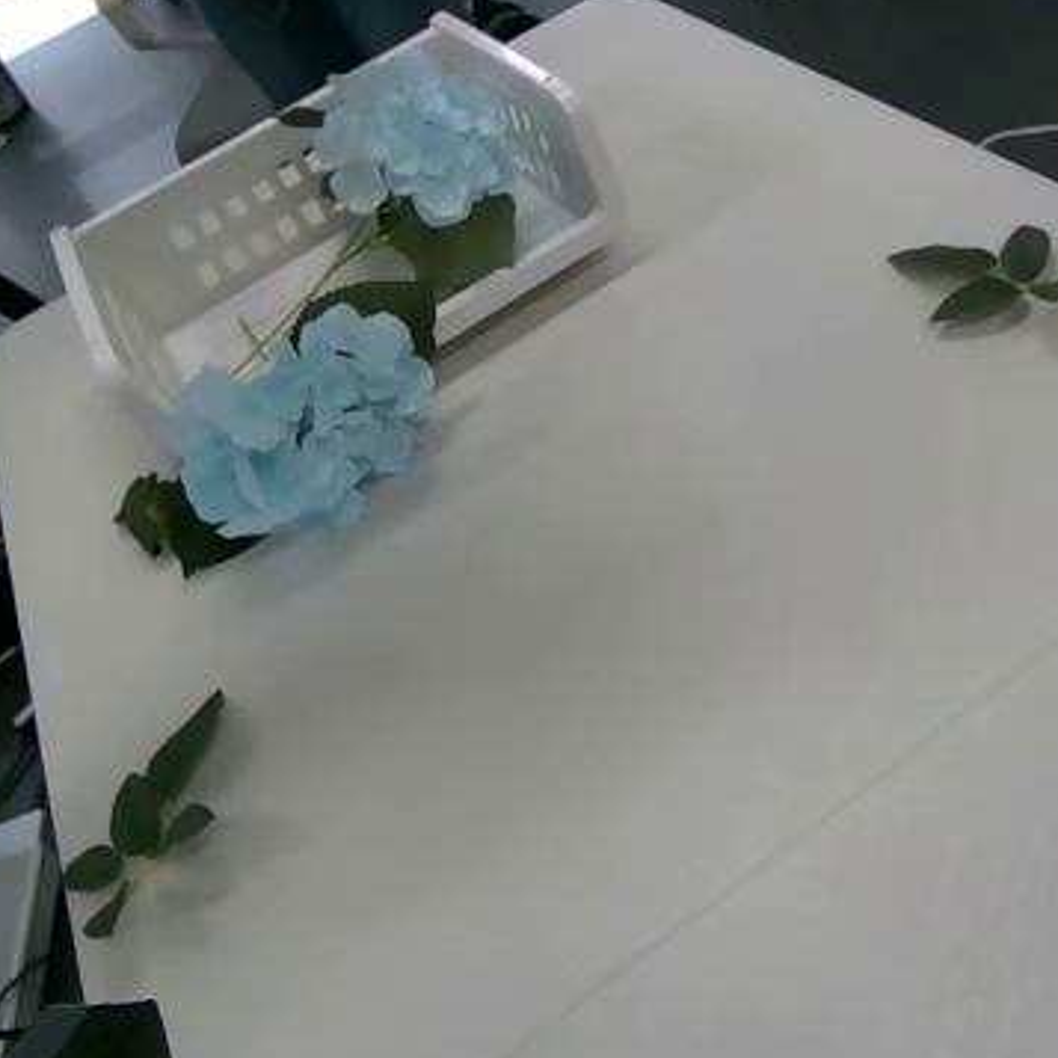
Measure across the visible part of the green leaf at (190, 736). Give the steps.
Actual size ≈ 6.5 cm
Edges: (155, 795), (218, 691)
Size in pixels = sqrt((218 - 155)^2 + (795 - 691)^2) = 122 px
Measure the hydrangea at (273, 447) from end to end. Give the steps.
Actual size ≈ 16.7 cm
Edges: (185, 491), (430, 371)
Size in pixels = sqrt((430 - 185)^2 + (491 - 371)^2) = 273 px
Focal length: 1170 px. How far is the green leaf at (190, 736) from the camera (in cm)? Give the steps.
Distance = focal length * actual size / size in pixels = 1170 * 6.5 / 122 = 62.3 cm
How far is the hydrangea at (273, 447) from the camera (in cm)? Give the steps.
Distance = focal length * actual size / size in pixels = 1170 * 16.7 / 273 = 71.6 cm
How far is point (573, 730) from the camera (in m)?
0.585
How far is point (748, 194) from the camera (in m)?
0.869
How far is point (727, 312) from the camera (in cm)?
77.8
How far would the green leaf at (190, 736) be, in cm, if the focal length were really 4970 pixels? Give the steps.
Distance = focal length * actual size / size in pixels = 4970 * 6.5 / 122 = 264.8 cm
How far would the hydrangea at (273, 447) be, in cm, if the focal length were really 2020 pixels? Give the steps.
Distance = focal length * actual size / size in pixels = 2020 * 16.7 / 273 = 123.6 cm
